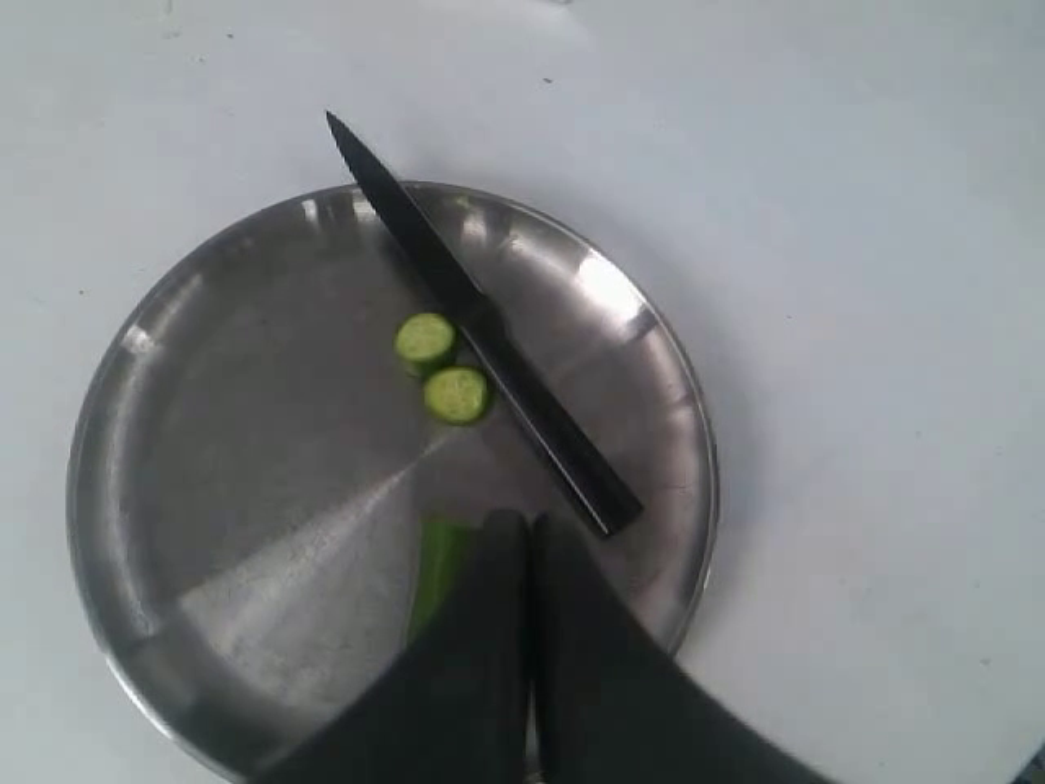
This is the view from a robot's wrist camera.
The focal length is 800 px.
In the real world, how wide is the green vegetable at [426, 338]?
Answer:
0.028 m.
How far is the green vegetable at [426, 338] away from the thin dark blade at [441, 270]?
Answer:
0.034 m.
